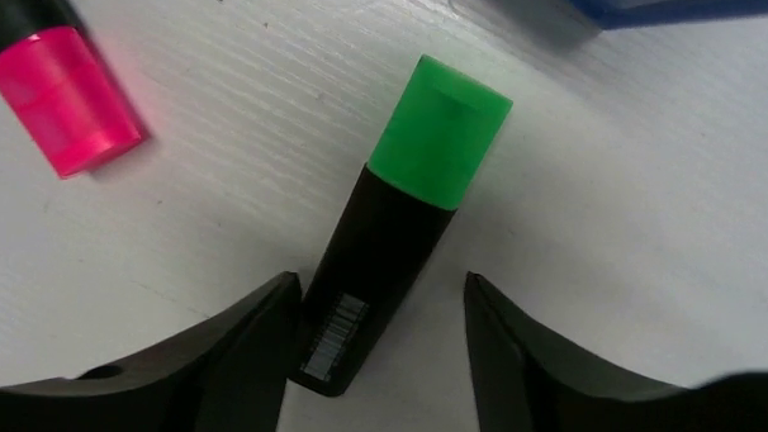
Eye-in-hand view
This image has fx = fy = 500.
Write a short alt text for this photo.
A black marker with a green cap lies on a pale surface near two dark gripper fingers.

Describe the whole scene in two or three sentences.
A black highlighter-style marker with a green cap lies at an angle on a pale, lightly grained surface, with two dark gripper fingers at the bottom of the view. A bright pink and black object is partly visible at the upper left. The edge of something blue shows at the upper right.

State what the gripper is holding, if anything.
Nothing is clearly held; the green-capped marker lies between its open fingers.

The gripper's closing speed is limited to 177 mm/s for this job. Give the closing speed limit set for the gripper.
177 mm/s

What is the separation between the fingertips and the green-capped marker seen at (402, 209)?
0.030m

